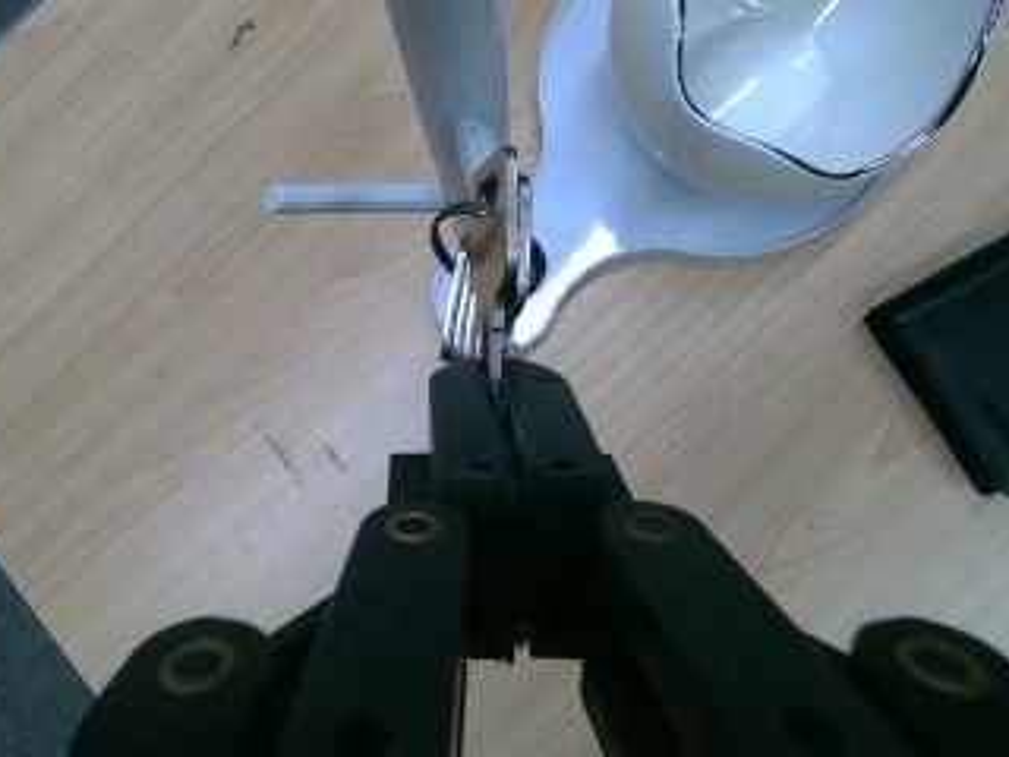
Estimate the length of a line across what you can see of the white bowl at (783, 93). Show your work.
True span ~ 11.9 cm
Edge pixels: (622, 99), (960, 99)
Span in the image = 960 - 622 = 338 px
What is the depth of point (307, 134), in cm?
35.3
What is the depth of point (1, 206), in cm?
37.1
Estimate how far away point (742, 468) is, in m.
0.310
